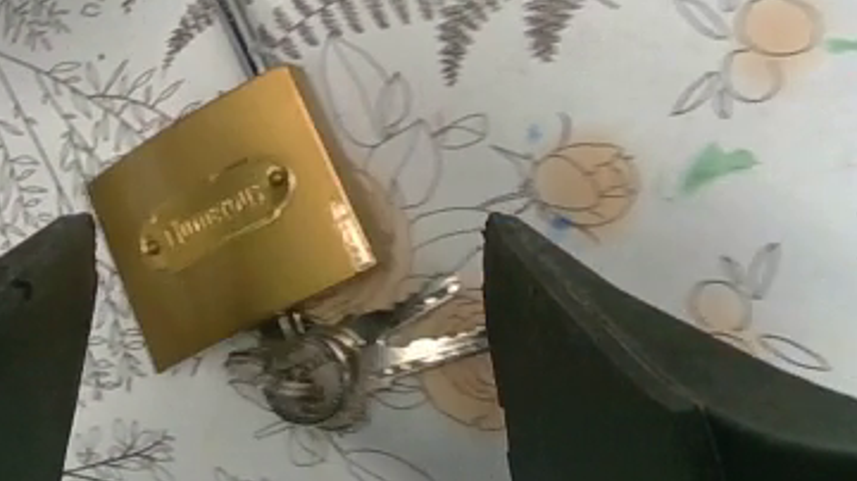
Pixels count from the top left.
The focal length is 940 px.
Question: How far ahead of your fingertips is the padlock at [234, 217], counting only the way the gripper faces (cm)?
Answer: 2.6

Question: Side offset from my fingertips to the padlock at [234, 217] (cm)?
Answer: left 1.1

